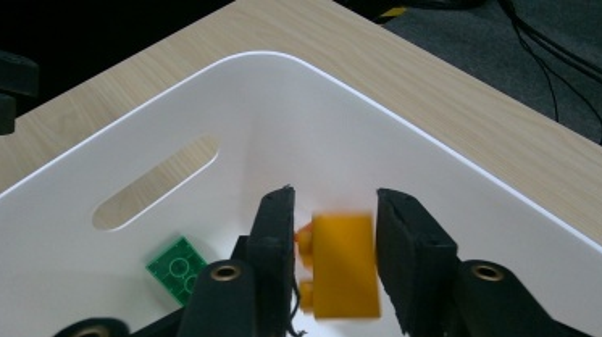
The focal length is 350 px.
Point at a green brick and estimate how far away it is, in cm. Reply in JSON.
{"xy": [178, 266], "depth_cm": 23.9}
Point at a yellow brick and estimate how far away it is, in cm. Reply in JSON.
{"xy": [341, 266], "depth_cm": 9.1}
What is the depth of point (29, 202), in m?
0.156
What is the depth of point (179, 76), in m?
0.402
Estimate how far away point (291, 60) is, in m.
0.183
